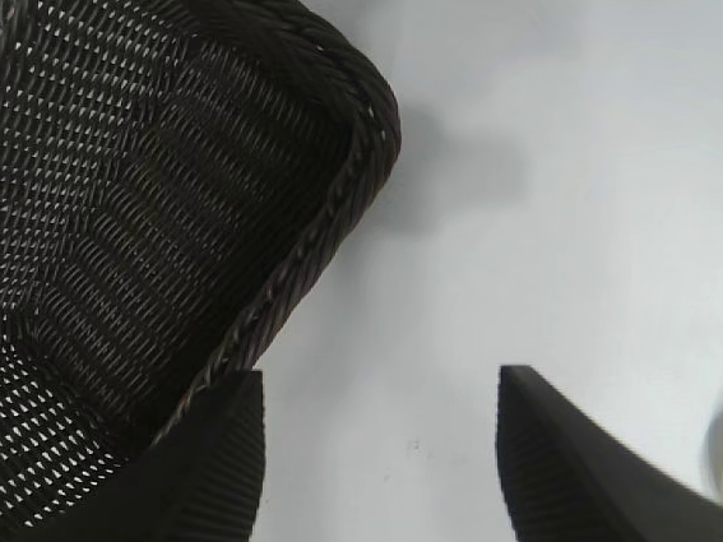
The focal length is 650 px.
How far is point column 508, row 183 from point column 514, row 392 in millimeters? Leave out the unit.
219
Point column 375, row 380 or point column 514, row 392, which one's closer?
point column 514, row 392
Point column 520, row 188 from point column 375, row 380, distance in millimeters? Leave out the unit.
121
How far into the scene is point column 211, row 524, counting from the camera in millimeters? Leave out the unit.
110
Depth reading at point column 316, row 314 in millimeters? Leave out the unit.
350
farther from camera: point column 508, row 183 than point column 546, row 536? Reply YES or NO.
YES
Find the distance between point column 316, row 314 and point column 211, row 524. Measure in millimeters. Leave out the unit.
241
